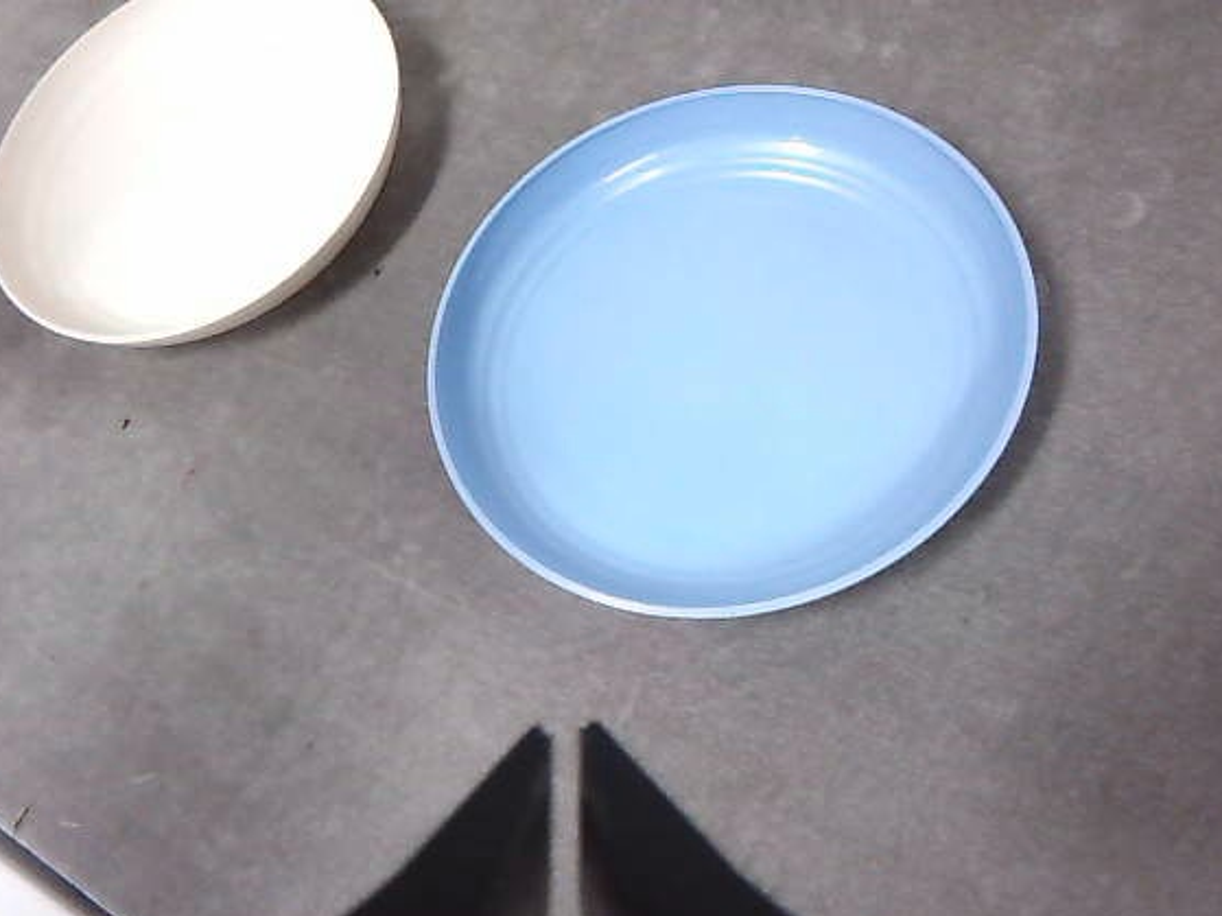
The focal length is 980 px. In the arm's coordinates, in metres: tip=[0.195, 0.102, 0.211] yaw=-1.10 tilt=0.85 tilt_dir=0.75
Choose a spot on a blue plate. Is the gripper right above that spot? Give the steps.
Blue plate: pixel (731, 348)
Spot straight below the gripper: (755, 888)
Error right in the picture ≈ 0.006 m, ignoring height (the point only appears left of the landing spot because of the viewpoint)
Error up in the picture ≈ 0.178 m
Picture right, in the arm's axes = (cos(yaw), sin(yaw)) = (cos(-1.10), sin(-1.10)) = (0.454, -0.891)
Picture up, in the arm's axes = (-sin(yaw), cos(yaw)) = (0.891, 0.454)
Move = error right × picture right + error up × picture up = 0.006 × (0.454, -0.891) + 0.178 × (0.891, 0.454) = (0.161, 0.075) m
Target = tip + move = (0.195, 0.102) + (0.161, 0.075) = (0.356, 0.177) m
Length of the move = √(0.161² + 0.075²) = 0.178 m
Lined up (within 0.02 m)? 0.178 ≥ 0.02, so no
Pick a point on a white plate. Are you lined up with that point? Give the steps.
White plate: pixel (195, 165)
Spot straight below the gripper: (755, 888)
Error right in the picture ≈ -0.224 m
Error up in the picture ≈ 0.308 m
Picture right, in the arm's axes = (cos(yaw), sin(yaw)) = (cos(-1.10), sin(-1.10)) = (0.454, -0.891)
Picture up, in the arm's axes = (-sin(yaw), cos(yaw)) = (0.891, 0.454)
Move = error right × picture right + error up × picture up = -0.224 × (0.454, -0.891) + 0.308 × (0.891, 0.454) = (0.173, 0.339) m
Target = tip + move = (0.195, 0.102) + (0.173, 0.339) = (0.368, 0.441) m
Length of the move = √(0.173² + 0.339²) = 0.381 m
Lined up (within 0.02 m)? 0.381 ≥ 0.02, so no
